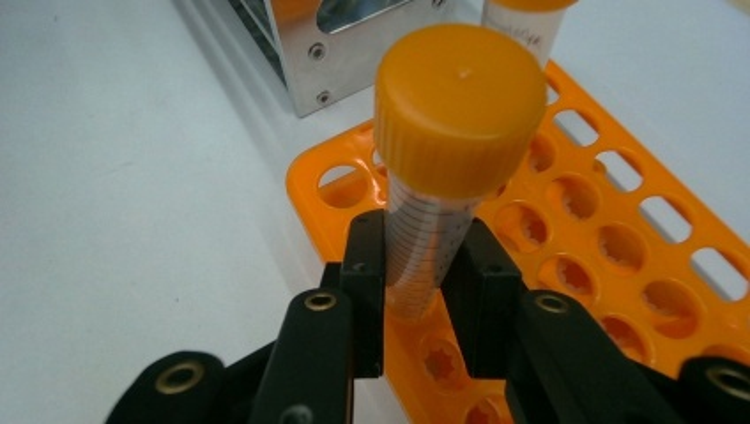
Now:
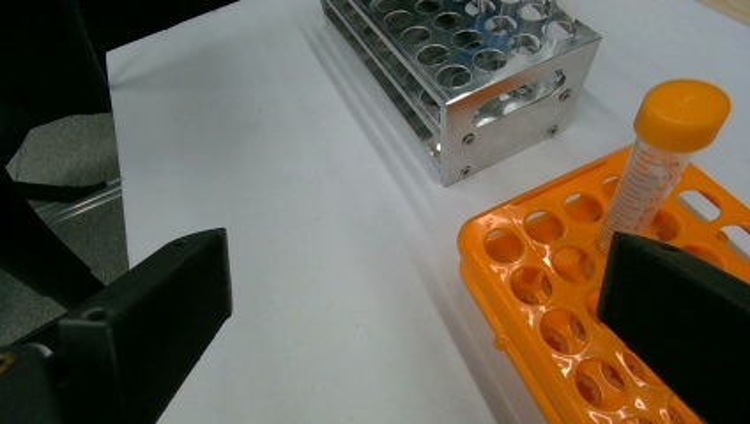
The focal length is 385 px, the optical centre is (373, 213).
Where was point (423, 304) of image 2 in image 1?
[263, 267]
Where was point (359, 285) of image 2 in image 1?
[182, 247]
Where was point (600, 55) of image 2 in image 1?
out of view
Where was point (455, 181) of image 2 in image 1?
[312, 110]
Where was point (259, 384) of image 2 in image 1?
[28, 394]
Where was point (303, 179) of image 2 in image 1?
[114, 111]
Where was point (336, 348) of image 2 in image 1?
[146, 333]
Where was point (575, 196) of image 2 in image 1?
hidden
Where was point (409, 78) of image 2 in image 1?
out of view
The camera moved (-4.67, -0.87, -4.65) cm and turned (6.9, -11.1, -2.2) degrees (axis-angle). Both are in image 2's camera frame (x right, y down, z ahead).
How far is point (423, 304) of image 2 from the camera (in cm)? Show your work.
Match in image 1: (263, 267)
Lens distortion: small
With the camera's turn undone = (263, 267) rotated by (-6.9, 11.1, 2.2) degrees = (336, 310)
Disparity in x = 336 - 423 = -87 px
Pixels from centre = 336 - 373 = -37 px
Depth = (focal length * move right - pixels from centre * move ahead) / disparity = (385 * (-4.67) - (-37) * (-4.65)) / (-87) = (-1797.95 - 172.05) / (-87) = -1970 / (-87) = 22.6 cm
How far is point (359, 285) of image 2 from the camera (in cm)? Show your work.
Match in image 1: (182, 247)
Lens distortion: small
With the camera's turn undone = (182, 247) rotated by (-6.9, 11.1, 2.2) degrees = (264, 285)
Disparity in x = 264 - 359 = -95 px
Pixels from centre = 264 - 373 = -109 px
Depth = (focal length * move right - pixels from centre * move ahead) / disparity = (385 * (-4.67) - (-109) * (-4.65)) / (-95) = (-1797.95 - 506.85) / (-95) = -2304.8 / (-95) = 24.3 cm
